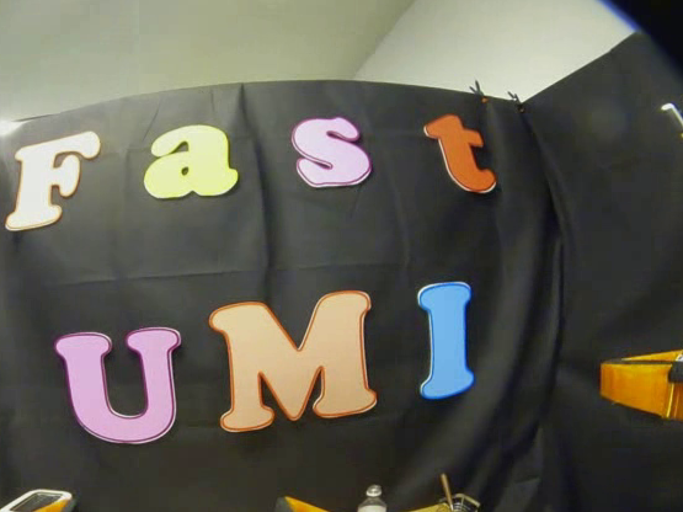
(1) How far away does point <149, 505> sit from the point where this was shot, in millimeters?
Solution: 652 mm
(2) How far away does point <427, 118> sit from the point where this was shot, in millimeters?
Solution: 1026 mm
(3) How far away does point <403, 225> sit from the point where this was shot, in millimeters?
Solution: 918 mm
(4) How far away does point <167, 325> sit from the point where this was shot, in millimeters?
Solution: 751 mm
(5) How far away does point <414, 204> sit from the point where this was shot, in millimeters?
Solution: 937 mm
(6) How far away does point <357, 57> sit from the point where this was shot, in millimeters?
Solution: 2175 mm
